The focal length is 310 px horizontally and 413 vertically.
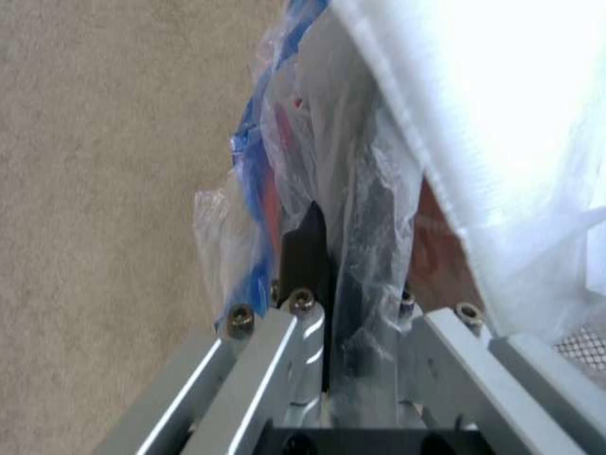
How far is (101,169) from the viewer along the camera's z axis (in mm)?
365

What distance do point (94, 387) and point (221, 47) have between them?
1.173 feet

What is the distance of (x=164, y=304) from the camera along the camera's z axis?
393 millimetres

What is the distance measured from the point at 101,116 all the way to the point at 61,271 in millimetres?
144

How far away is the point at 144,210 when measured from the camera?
38.3 cm

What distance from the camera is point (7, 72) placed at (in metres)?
0.33

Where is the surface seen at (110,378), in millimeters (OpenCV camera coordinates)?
(-238, 141, 373)

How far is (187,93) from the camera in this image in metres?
0.40

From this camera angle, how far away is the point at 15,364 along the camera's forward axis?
34.0cm

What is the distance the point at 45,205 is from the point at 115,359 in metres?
0.16

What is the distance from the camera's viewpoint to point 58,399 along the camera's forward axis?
0.35 metres

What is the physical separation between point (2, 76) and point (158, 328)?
269 millimetres

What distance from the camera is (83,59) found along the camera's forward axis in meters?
0.36

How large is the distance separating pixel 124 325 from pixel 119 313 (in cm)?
1.2

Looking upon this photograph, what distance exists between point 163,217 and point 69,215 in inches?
3.98

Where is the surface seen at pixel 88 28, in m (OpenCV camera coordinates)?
(-0.253, -0.173, 0.357)

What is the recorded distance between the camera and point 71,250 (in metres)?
0.36

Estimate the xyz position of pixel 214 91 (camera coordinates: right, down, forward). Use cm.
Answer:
(-11.8, -13.4, 40.7)
